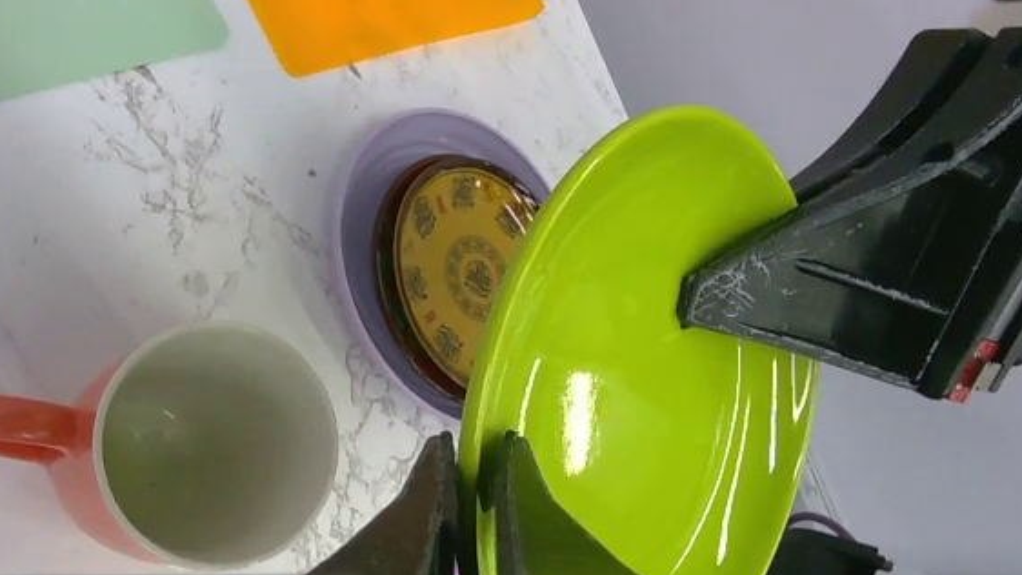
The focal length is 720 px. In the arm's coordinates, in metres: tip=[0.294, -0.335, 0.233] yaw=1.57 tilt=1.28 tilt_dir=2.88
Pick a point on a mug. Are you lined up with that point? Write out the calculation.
Mug: pixel (195, 455)
Going straight down, the gripper lands at: (185, 517)
Offset right in the picture ≈ 0.011 m
Offset up in the picture ≈ 0.029 m
Picture right, in the arm's axes = (cos(yaw), sin(yaw)) = (cos(1.57), sin(1.57)) = (0.001, 1.000)
Picture up, in the arm's axes = (-sin(yaw), cos(yaw)) = (-1.000, 0.001)
Move = offset right × picture right + offset up × picture up = 0.011 × (0.001, 1.000) + 0.029 × (-1.000, 0.001) = (-0.029, 0.011) m
Goal = tip + move = (0.294, -0.335) + (-0.029, 0.011) = (0.265, -0.324) m
Length of the move = √((-0.029)² + 0.011²) = 0.031 m
Lined up (within 0.02 m)? 0.031 ≥ 0.02, so no
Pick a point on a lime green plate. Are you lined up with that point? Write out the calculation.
Lime green plate: pixel (664, 432)
Going straight down, the gripper lands at: (185, 517)
Offset right in the picture ≈ 0.076 m
Offset up in the picture ≈ 0.016 m
Picture right, in the arm's axes = (cos(yaw), sin(yaw)) = (cos(1.57), sin(1.57)) = (0.001, 1.000)
Picture up, in the arm's axes = (-sin(yaw), cos(yaw)) = (-1.000, 0.001)
Move = offset right × picture right + offset up × picture up = 0.076 × (0.001, 1.000) + 0.016 × (-1.000, 0.001) = (-0.016, 0.076) m
Goal = tip + move = (0.294, -0.335) + (-0.016, 0.076) = (0.278, -0.259) m
Length of the move = √((-0.016)² + 0.076²) = 0.078 m
Lined up (within 0.02 m)? 0.078 ≥ 0.02, so no
